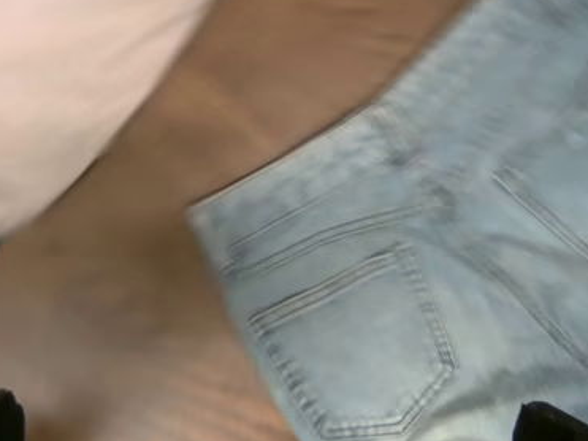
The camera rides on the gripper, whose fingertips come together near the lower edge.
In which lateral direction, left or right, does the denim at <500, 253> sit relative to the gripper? right
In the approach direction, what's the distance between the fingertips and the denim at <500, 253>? about 282 mm
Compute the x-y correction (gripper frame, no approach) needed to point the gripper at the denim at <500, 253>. right 177 mm; down 112 mm
